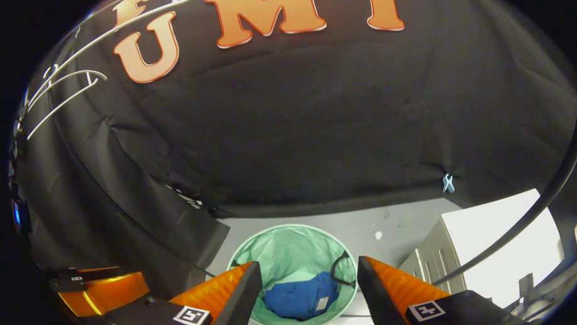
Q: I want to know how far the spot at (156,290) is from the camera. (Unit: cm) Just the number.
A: 65.2
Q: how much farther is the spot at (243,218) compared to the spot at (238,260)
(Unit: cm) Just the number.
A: 70.0
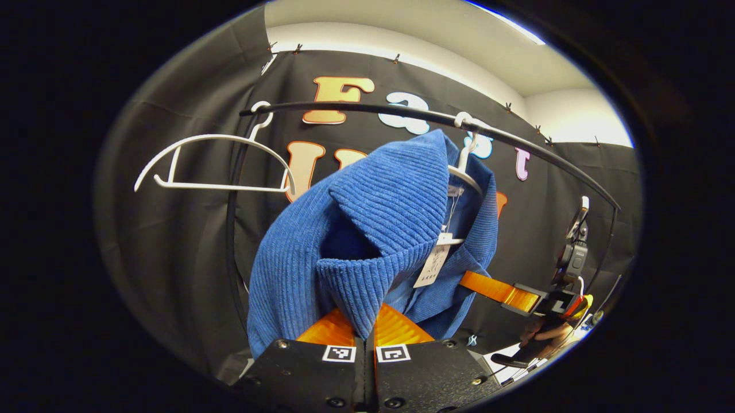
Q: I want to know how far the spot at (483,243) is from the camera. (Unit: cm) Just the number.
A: 21.7
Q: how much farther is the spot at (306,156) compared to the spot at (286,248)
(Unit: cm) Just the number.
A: 55.4
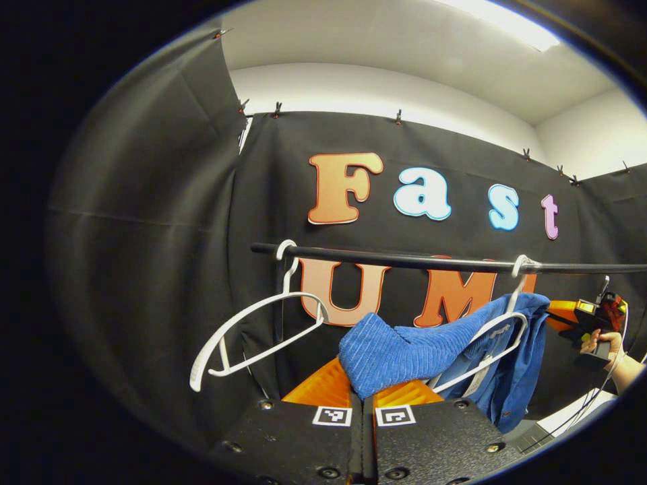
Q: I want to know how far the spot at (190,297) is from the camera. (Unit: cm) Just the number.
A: 56.9
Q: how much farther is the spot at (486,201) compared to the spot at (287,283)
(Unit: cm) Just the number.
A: 36.5
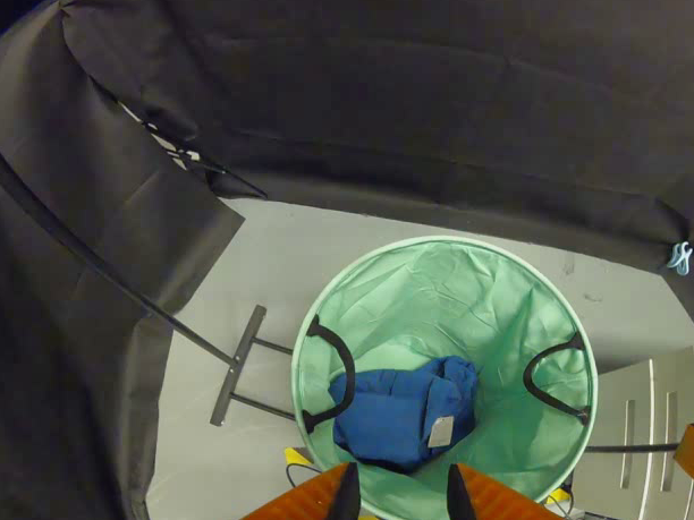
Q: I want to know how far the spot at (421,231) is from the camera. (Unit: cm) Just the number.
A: 98.9
